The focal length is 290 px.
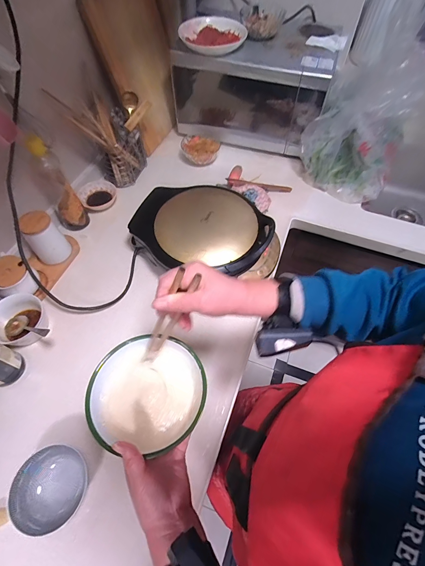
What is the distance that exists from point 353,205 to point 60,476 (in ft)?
3.14

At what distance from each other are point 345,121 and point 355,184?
0.18m

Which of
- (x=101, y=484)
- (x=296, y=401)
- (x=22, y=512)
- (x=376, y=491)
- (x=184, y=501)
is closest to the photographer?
(x=376, y=491)

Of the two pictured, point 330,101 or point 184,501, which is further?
point 330,101

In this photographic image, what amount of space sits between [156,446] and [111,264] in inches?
19.65

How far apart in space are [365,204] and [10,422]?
3.469 ft

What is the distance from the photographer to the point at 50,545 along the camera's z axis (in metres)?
0.48

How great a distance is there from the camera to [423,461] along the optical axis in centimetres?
17.0

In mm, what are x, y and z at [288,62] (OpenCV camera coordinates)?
(211, -610, 793)

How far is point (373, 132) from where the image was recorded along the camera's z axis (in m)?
0.79

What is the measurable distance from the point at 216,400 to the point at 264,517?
0.35 m

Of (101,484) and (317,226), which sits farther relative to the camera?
(317,226)

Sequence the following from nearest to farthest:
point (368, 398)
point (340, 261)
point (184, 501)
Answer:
point (368, 398) < point (184, 501) < point (340, 261)

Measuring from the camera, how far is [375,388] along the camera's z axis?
22.3 cm

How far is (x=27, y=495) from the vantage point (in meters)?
0.46

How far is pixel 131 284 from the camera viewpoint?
2.350ft

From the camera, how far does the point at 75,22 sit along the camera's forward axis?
683 millimetres

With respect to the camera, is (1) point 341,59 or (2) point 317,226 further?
(1) point 341,59

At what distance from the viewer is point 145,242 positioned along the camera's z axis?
27.09 inches

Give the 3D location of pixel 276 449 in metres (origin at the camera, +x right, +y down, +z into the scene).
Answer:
(0.059, 0.154, 0.269)

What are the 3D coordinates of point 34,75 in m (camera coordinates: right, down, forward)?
(-0.384, -0.450, 0.640)

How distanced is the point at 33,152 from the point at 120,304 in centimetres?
36.9

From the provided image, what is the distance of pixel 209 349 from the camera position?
62.8 cm
